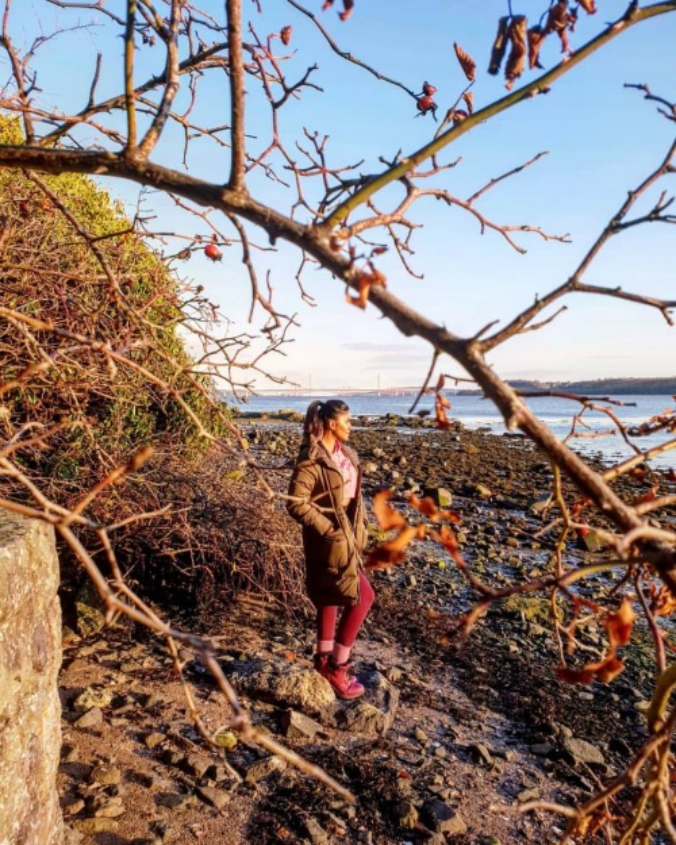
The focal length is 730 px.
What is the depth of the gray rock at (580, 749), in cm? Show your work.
Edges: (562, 744), (604, 761)
Physical span ≈ 30.1 cm
Span in pixels = sqrt((604 - 562)^2 + (761 - 744)^2) = 45 px
Depth = focal length * physical span / span in pixels = 730 * 30.1 / 45 = 488.3 cm
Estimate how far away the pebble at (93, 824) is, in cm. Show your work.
Edges: (74, 827), (118, 823)
Physical span ≈ 20.7 cm
Span in pixels = sqrt((118 - 74)^2 + (827 - 823)^2) = 44 px
Depth = focal length * physical span / span in pixels = 730 * 20.7 / 44 = 343.4 cm
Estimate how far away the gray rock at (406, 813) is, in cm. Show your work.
Edges: (405, 799), (406, 830)
Physical span ≈ 15.8 cm
Span in pixels = sqrt((406 - 405)^2 + (830 - 799)^2) = 31 px
Depth = focal length * physical span / span in pixels = 730 * 15.8 / 31 = 372.1 cm
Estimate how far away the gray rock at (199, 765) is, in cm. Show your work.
Edges: (185, 756), (207, 771)
Physical span ≈ 14.4 cm
Span in pixels = sqrt((207 - 185)^2 + (771 - 756)^2) = 27 px
Depth = focal length * physical span / span in pixels = 730 * 14.4 / 27 = 389.3 cm
